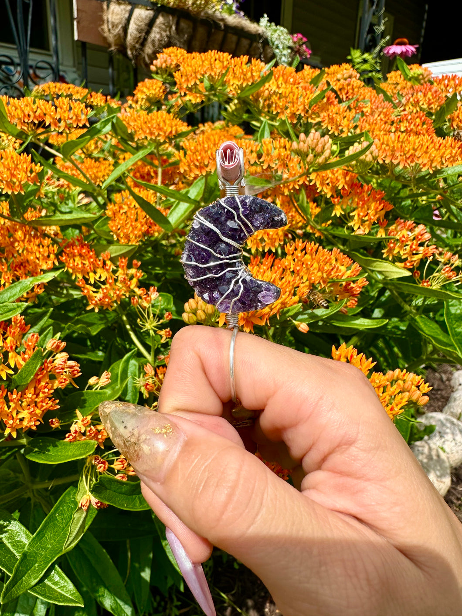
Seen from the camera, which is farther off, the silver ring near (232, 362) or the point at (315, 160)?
point at (315, 160)
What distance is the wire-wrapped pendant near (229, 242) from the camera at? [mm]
173
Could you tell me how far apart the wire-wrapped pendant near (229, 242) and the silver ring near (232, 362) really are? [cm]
3.6
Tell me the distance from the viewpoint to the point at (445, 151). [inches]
9.2
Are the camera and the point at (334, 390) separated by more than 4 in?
Yes
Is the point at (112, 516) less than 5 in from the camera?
No
